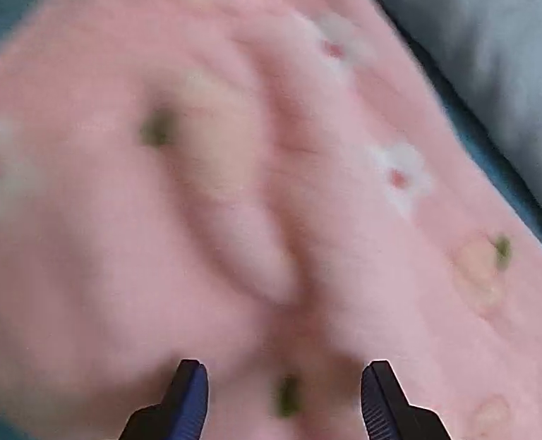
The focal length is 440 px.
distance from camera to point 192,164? 12.9 cm
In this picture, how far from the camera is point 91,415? 11.6 cm
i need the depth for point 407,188 15.9 cm
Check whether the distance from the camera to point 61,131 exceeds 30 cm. No
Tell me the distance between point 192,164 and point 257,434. 9.1 cm
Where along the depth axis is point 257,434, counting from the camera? 13.4 cm
